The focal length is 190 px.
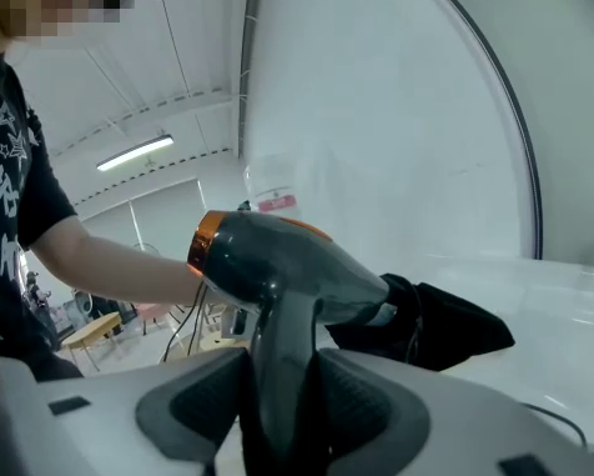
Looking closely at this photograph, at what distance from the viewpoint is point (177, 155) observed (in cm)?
325.4

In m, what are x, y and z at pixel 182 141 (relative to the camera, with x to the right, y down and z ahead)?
(-2.008, -1.780, 2.881)

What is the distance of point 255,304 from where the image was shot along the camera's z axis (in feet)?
0.369

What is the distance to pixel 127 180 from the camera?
3264mm

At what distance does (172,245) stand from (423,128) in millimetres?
4553

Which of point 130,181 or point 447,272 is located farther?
point 130,181

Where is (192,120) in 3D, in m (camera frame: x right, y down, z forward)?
(-1.553, -1.847, 2.429)

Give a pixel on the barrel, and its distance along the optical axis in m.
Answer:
(286, 260), 0.117 m

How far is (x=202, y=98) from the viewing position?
199.2 centimetres

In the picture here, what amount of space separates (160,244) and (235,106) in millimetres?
3275

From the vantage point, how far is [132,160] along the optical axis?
268.4cm

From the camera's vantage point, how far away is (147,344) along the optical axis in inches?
72.09

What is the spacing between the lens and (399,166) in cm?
52.9

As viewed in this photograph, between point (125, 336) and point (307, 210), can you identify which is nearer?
point (307, 210)

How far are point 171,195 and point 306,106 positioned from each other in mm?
3927

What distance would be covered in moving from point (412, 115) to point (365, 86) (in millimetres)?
224

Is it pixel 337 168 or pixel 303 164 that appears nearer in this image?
pixel 337 168

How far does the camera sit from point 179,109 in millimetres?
1924
